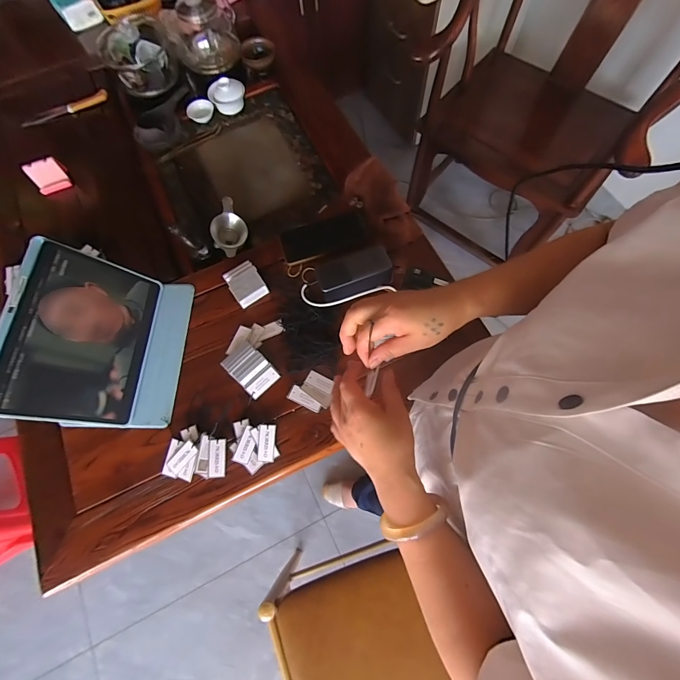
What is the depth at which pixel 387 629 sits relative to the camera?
2.270 feet

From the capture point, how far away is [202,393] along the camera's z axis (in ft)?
1.914

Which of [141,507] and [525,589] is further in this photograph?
[141,507]

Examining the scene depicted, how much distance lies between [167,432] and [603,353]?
0.606 m

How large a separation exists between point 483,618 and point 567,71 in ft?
5.263

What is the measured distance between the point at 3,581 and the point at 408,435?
6.580 feet

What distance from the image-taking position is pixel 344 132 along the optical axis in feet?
2.482

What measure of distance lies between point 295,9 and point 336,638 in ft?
6.699

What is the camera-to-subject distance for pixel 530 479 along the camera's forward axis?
197 mm

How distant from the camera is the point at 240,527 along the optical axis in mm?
1215

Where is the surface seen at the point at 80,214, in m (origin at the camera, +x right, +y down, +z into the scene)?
(-0.605, -0.293, 0.797)

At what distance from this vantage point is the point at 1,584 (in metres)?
1.390

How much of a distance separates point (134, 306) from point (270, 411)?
31.7 cm

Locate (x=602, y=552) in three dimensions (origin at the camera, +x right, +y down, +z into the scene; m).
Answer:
(0.121, 0.098, 0.157)

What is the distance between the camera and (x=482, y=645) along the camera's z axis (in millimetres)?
260

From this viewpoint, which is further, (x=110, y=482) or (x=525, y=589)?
(x=110, y=482)

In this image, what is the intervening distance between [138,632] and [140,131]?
158.7cm

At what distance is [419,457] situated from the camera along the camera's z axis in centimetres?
40.9

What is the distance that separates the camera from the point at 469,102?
125.1 cm

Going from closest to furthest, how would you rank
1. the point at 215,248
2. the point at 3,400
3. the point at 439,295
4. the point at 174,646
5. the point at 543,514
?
the point at 543,514 < the point at 439,295 < the point at 3,400 < the point at 215,248 < the point at 174,646

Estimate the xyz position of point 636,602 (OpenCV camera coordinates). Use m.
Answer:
(0.127, 0.112, 0.146)

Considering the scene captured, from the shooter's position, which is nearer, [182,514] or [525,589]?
[525,589]

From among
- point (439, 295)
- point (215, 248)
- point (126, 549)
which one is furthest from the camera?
point (215, 248)
